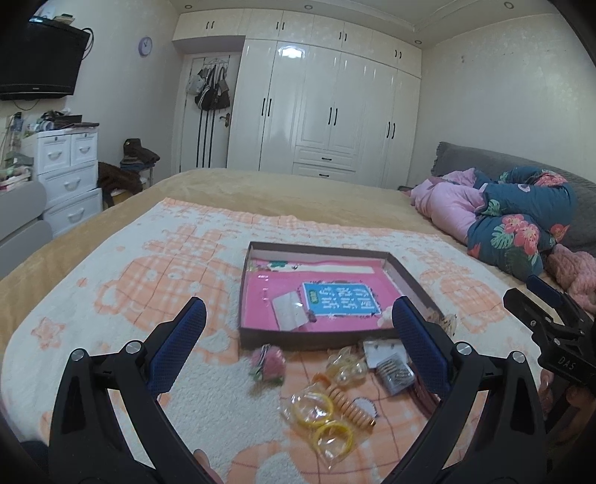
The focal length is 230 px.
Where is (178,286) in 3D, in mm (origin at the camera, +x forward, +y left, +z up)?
(320, 185, -77)

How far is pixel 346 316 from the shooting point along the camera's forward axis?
12.78 inches

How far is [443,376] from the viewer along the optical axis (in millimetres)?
56

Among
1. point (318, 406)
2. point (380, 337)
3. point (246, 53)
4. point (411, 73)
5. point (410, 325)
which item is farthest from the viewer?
point (411, 73)

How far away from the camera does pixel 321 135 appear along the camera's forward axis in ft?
8.26

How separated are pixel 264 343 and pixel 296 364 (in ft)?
0.14

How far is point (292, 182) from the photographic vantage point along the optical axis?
4.494 ft

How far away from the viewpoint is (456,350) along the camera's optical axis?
0.06m

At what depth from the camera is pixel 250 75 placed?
214.4 centimetres

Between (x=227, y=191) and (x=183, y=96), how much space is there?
275.0 centimetres

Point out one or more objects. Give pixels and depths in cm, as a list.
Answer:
- bed (111, 298): 25.1 cm
- shallow box (320, 294): 36.4 cm

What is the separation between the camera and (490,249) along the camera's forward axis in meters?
0.58

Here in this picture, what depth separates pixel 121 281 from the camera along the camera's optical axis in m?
0.29

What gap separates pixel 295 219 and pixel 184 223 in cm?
30.9

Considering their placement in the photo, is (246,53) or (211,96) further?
(211,96)

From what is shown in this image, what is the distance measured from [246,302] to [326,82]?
276.0 cm

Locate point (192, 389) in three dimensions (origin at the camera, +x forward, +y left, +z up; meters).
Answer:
(0.172, 0.104, -0.150)

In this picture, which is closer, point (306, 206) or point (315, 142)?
point (306, 206)
